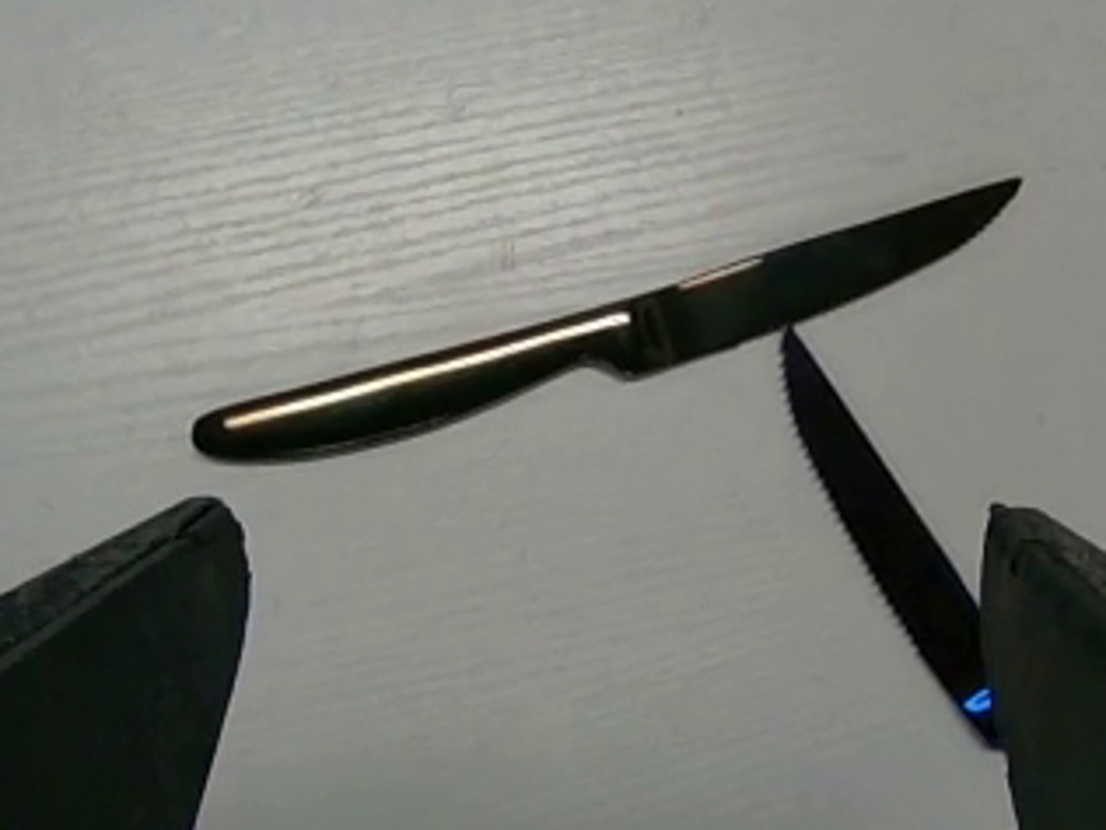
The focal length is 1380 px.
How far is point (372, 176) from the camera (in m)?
0.334
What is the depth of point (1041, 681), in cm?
12.5
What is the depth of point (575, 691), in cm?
33.0
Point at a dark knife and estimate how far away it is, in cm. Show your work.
Position in the image: (726, 306)
Edge pixels: (210, 457), (969, 236)
Size in the image = √((969 − 210)² + (457 − 236)²) = 791 px
Real size ≈ 19.8 cm
Depth = focal length × real size ÷ size in the image = 1380 × 19.8 ÷ 791 = 34.5 cm
